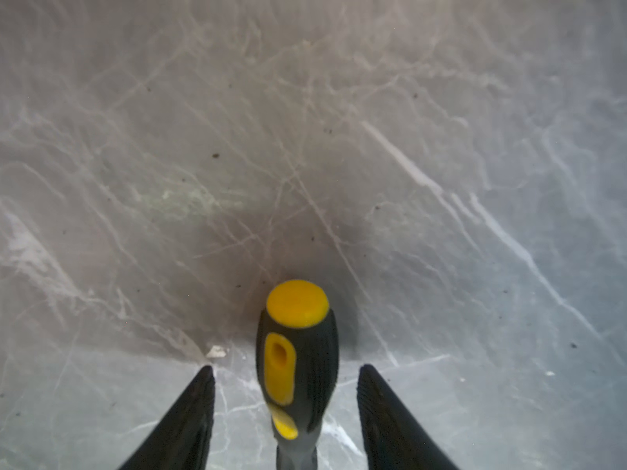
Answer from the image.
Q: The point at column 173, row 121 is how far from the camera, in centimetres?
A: 7.4 cm
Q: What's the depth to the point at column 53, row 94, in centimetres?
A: 6.8 cm
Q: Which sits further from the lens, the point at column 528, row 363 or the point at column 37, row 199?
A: The point at column 528, row 363
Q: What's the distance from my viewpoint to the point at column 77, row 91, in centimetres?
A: 6.8 cm
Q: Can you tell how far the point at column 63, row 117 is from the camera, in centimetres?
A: 7.0 cm
